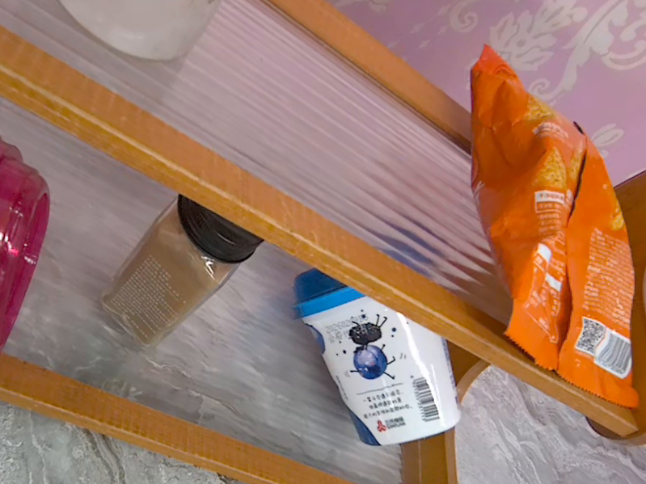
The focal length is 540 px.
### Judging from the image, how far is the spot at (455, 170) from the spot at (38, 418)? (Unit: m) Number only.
0.256

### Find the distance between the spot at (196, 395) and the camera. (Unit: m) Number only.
0.322

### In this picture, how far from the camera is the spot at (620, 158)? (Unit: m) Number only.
0.594

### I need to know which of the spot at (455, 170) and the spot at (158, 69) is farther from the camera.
spot at (455, 170)

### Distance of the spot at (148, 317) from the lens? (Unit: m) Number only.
0.279

